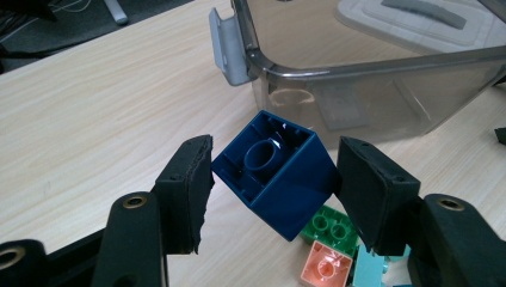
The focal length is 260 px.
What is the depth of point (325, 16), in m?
0.426
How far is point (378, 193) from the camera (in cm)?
7.4
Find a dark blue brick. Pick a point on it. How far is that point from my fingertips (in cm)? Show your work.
Where the fingertips would meet: at (274, 160), depth: about 11.4 cm
Dark blue brick: at (276, 173), depth: about 8.6 cm
Forward = object depth - fingertip depth = 8.6 - 11.4 = -2.8 cm
Right of the fingertips: about -0.2 cm
Down from the fingertips: about 0.3 cm
Straight-line distance = sqrt(forward^2 + right^2 + down^2) = sqrt((-2.8)^2 + (-0.2)^2 + 0.3^2) = 2.8 cm
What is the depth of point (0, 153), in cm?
28.5
